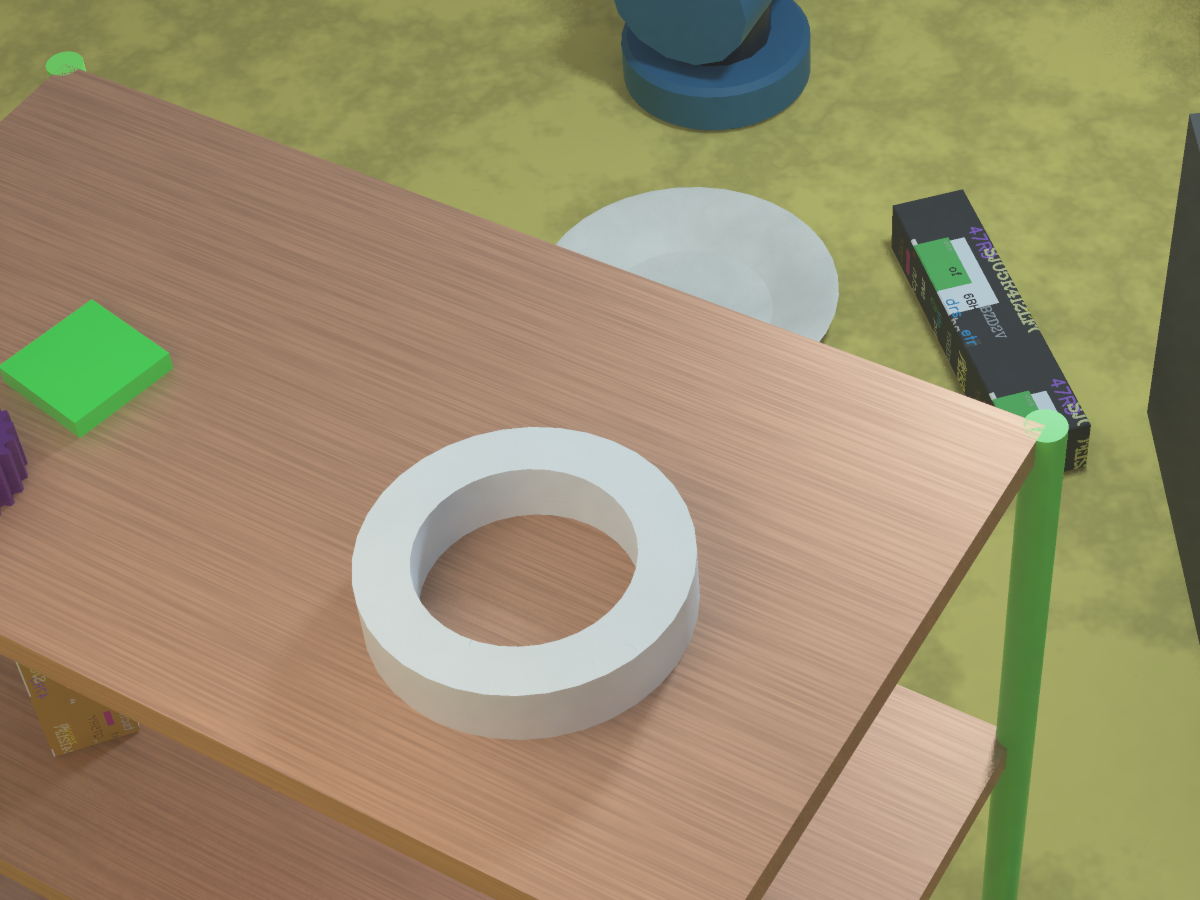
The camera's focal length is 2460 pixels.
Q: Distance from camera to the box seen at column 982, row 314 minus distance to the tile seen at column 86, row 368: what is it?
A: Around 0.492m
Q: Distance from camera to point column 46, row 142 minus distance to point column 121, row 634: what is it?
A: Around 0.175m
Q: Distance from camera to point column 1157, row 126 minus distance to point column 892, row 643: what is it?
A: Around 0.741m
Q: Distance from camera to point column 772, row 13 minus distance to point column 710, row 830: what is it?
A: Around 0.831m
Q: What's the distance to point column 761, row 277 from the camera position?
A: Around 1.481m
Q: What distance is there between the box seen at column 982, row 314 and the tile seen at column 86, row 368?
A: Around 0.641m
